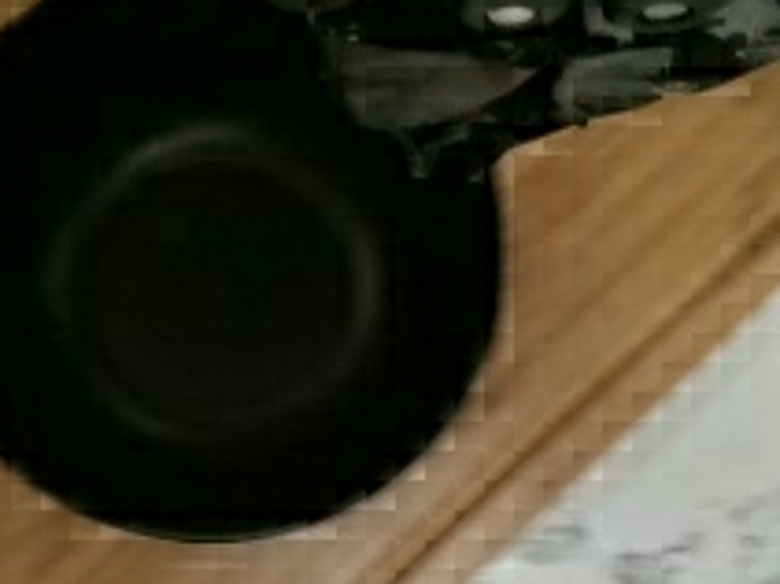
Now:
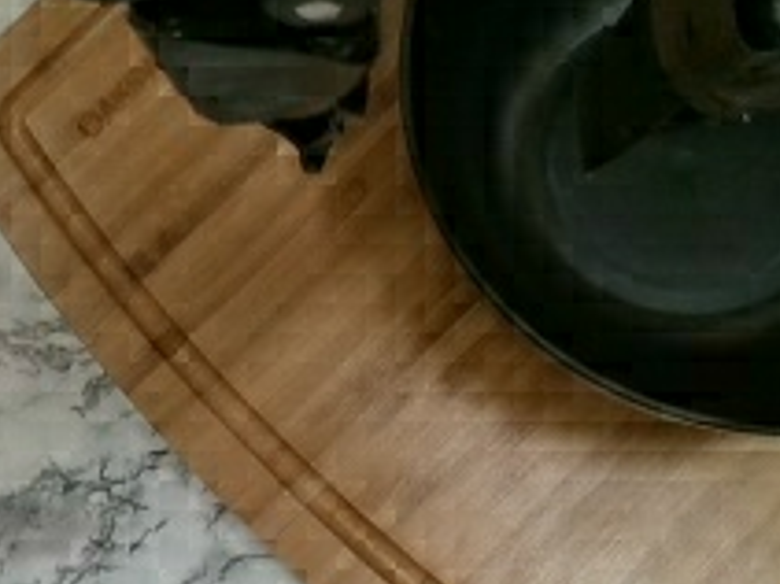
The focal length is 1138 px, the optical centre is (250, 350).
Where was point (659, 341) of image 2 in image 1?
[186, 441]
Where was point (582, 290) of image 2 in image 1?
[129, 392]
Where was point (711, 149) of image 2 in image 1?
[255, 272]
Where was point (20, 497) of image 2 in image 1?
out of view
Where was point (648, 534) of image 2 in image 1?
out of view
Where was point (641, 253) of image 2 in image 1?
[186, 360]
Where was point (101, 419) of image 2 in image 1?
out of view
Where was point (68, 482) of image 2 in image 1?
out of view
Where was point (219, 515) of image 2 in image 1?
out of view
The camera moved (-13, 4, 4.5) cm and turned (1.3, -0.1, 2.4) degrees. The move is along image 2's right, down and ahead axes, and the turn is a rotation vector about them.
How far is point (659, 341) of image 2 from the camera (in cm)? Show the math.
Match in image 1: (186, 441)
Lens distortion: small
Corrected for the turn = (186, 441) rotated by (-1.3, 0.1, -2.4) degrees = (192, 470)
Disparity in x = 192 - 659 = -467 px
Pixels from centre = 192 - 250 = -58 px
Depth = (focal length * move right - pixels from centre * move ahead) / disparity = (1138 * (-13) - (-58) * 4.5) / (-467) = (-14794 - (-261)) / (-467) = -14533 / (-467) = 31.1 cm
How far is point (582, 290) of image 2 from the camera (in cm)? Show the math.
Match in image 1: (129, 392)
Lens distortion: small
Corrected for the turn = (129, 392) rotated by (-1.3, 0.1, -2.4) degrees = (133, 423)
Disparity in x = 133 - 582 = -449 px
Pixels from centre = 133 - 250 = -117 px
Depth = (focal length * move right - pixels from centre * move ahead) / disparity = (1138 * (-13) - (-117) * 4.5) / (-449) = (-14794 - (-526.5)) / (-449) = -14267.5 / (-449) = 31.8 cm
